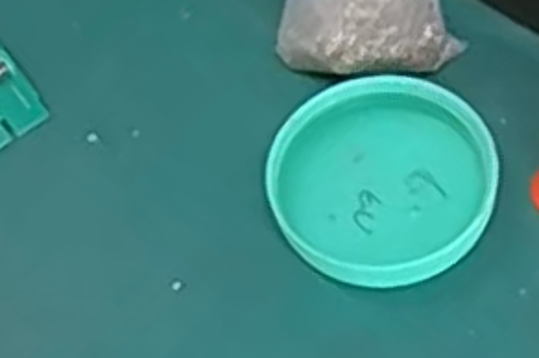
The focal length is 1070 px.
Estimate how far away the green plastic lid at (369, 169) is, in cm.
32.3
